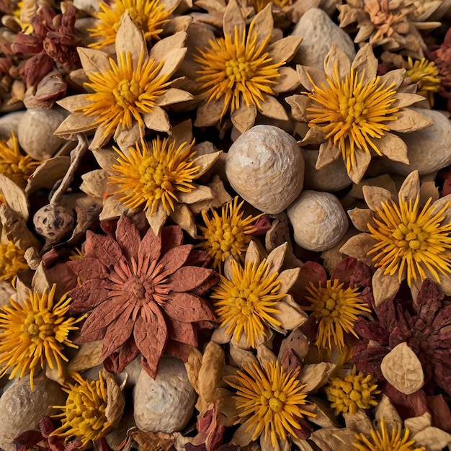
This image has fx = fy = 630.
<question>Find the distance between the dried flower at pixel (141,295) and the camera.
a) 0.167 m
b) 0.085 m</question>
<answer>a)</answer>
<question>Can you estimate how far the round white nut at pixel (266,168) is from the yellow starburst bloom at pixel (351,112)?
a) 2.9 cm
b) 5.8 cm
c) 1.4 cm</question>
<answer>a)</answer>
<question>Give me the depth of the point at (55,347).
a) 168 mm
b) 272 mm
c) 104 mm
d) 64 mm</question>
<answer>a)</answer>
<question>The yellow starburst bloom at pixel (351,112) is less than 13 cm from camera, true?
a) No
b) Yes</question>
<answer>a)</answer>
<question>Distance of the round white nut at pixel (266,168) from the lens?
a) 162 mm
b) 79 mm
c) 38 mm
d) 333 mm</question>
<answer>a)</answer>
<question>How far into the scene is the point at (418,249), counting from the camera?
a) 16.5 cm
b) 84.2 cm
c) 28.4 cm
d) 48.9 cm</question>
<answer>a)</answer>
